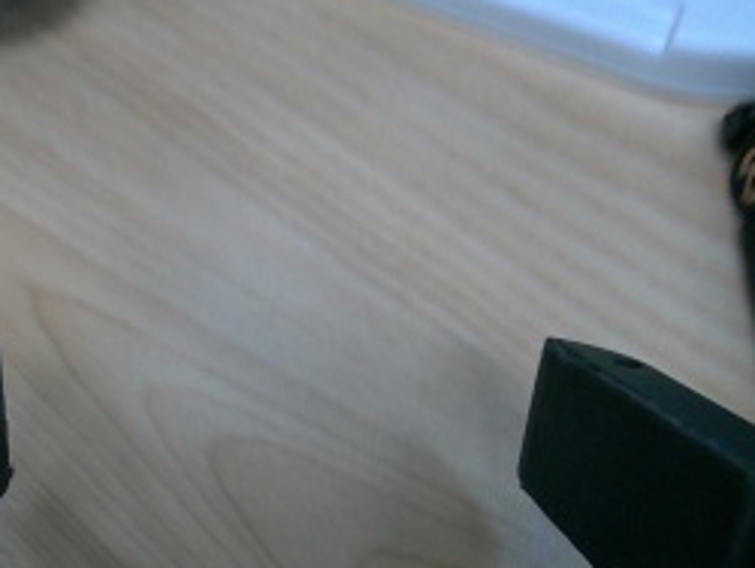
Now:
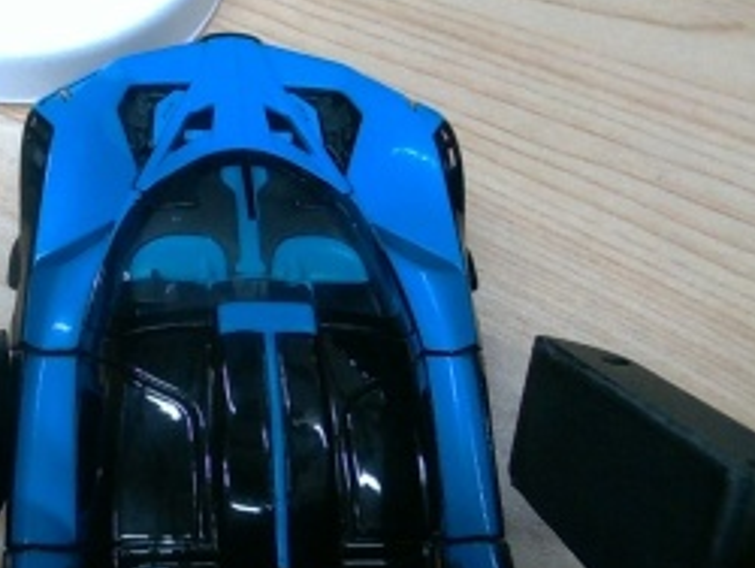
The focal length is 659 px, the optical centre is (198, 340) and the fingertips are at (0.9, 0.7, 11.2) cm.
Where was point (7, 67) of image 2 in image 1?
[708, 58]
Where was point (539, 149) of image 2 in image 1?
out of view
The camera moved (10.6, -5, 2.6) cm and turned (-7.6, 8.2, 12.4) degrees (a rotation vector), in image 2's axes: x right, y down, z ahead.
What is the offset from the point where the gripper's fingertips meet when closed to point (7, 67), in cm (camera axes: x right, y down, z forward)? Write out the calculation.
Same point in image 1: (708, 58)
Lens distortion: small
With the camera's turn undone = (708, 58) rotated by (7.6, -8.2, -12.4) degrees = (526, -115)
Disparity in x = 526 − 7 = 519 px
Pixels from centre = 526 − 198 = 328 px
Depth = (focal length × move right − pixels from centre × move ahead) ÷ disparity = (659 × 10.6 − 328 × 2.6) ÷ 519 = (6985.4 − 852.8) ÷ 519 = 6132.6 ÷ 519 = 11.8 cm
Right of the camera = (x − centre x) × depth ÷ focal length = (7 − 198) × 11.8 ÷ 659 = -3.4 cm
Down from the camera = (y − centre y) × depth ÷ focal length = (67 − 340) × 11.8 ÷ 659 = -4.9 cm
Offset = (right, down, depth) − fingertips = (-3.4, -4.9, 11.8) − (0.9, 0.7, 11.2) = (-4.3, -5.6, 0.6) cm
Is that point where the fingertips would close? no
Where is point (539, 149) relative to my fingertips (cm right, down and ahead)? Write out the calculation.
Same point in image 1: out of view, so can't triangulate
Depth ≈ 13.0 cm
Right of the camera = (x − centre x) × depth ÷ focal length = (539 − 198) × 13.0 ÷ 659 = 6.7 cm
Down from the camera = (y − centre y) × depth ÷ focal length = (149 − 340) × 13.0 ÷ 659 = -3.8 cm
Offset = (right, down, depth) − fingertips = (6.7, -3.8, 13.0) − (0.9, 0.7, 11.2) = (5.8, -4.5, 1.8) cm
Is that point where the fingertips would close? no
